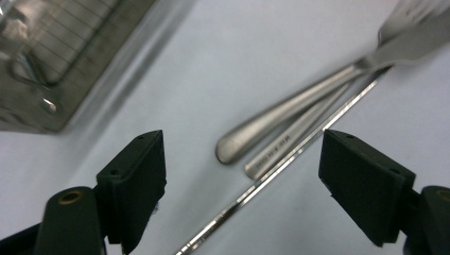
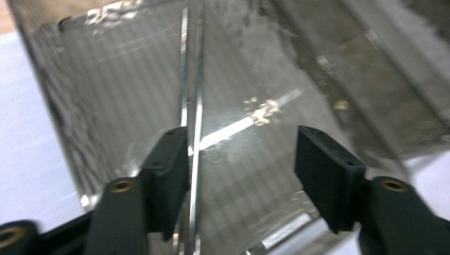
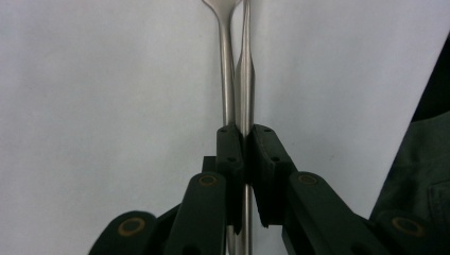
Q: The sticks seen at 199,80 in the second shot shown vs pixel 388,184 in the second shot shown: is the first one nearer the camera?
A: no
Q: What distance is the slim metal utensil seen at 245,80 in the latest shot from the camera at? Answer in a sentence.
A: The distance from the camera to the slim metal utensil seen at 245,80 in the latest shot is 10.8 cm.
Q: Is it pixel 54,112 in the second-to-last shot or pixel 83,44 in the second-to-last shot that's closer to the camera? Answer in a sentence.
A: In the depth comparison of pixel 54,112 in the second-to-last shot and pixel 83,44 in the second-to-last shot, the closer one is pixel 54,112 in the second-to-last shot.
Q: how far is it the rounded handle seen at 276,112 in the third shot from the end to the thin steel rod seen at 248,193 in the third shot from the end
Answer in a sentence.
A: The straight-line distance between the rounded handle seen at 276,112 in the third shot from the end and the thin steel rod seen at 248,193 in the third shot from the end is 5.9 cm.
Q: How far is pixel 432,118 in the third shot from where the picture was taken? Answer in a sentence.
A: The range from the camera to pixel 432,118 in the third shot is 16.7 cm.
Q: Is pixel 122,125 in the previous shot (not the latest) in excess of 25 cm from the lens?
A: no
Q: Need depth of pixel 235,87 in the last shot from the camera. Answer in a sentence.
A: The distance from the camera to pixel 235,87 in the last shot is 10.9 cm.
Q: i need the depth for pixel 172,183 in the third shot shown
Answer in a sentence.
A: The distance from the camera to pixel 172,183 in the third shot shown comes out to 12.4 cm.
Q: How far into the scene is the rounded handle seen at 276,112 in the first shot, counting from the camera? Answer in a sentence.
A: The rounded handle seen at 276,112 in the first shot is at a depth of 16.1 cm.
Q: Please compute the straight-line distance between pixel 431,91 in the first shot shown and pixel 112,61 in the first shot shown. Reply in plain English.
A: Straight-line distance, pixel 431,91 in the first shot shown to pixel 112,61 in the first shot shown: 22.5 cm.
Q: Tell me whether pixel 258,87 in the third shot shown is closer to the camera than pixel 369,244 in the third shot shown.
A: no
